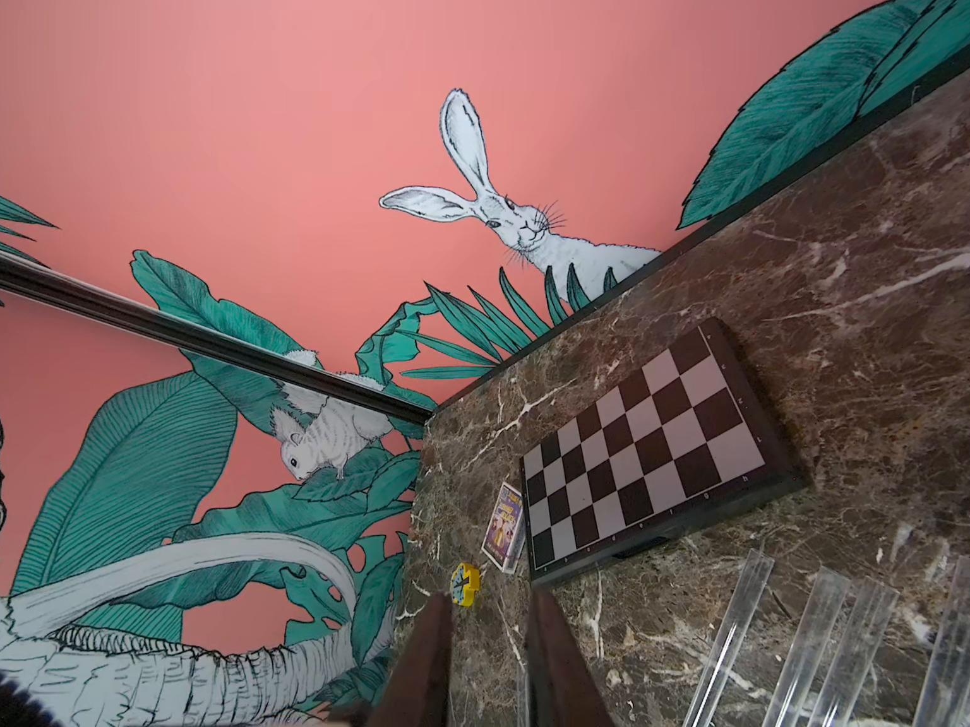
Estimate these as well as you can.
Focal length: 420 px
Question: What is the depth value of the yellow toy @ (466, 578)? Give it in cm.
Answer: It's about 58.0 cm away.

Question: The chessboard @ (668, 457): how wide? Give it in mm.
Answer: About 141 mm, judging by the image.

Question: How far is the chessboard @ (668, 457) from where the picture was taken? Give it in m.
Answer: That's 0.365 m.

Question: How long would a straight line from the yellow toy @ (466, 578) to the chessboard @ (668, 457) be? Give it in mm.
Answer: I get 347 mm.

